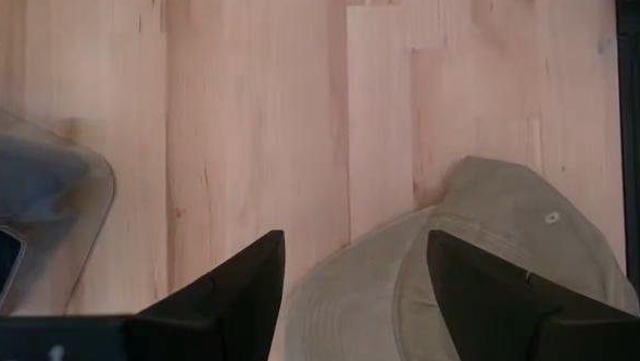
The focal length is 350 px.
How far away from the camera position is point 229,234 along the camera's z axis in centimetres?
26.5

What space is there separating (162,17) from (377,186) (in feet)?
0.69

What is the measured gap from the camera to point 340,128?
263 millimetres

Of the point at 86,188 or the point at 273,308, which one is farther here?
the point at 86,188

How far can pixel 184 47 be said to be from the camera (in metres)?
0.27

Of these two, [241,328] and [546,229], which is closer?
[241,328]

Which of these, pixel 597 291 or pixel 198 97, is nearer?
pixel 597 291

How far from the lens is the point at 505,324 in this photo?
0.220 feet

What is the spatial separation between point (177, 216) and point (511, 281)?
24.7 centimetres

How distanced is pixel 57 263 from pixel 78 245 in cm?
2.3

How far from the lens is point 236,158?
0.877 feet

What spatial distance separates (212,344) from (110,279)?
0.27 metres

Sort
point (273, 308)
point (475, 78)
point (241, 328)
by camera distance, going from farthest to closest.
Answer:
point (475, 78), point (273, 308), point (241, 328)

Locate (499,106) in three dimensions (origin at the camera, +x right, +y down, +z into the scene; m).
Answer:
(0.132, -0.055, 0.257)

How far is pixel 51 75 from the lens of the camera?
0.28m

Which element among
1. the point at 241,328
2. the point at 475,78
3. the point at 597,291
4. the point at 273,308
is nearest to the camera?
the point at 241,328

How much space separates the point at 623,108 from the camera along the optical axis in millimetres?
251

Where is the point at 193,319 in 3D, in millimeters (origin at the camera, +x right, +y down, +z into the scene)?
(-20, 22, 56)

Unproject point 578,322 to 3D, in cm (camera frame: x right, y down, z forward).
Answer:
(4.0, 2.2, 5.2)

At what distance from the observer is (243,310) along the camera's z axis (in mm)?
68

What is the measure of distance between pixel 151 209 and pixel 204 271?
0.06 m

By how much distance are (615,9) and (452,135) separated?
0.15m

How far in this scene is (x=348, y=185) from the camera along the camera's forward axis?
0.856ft
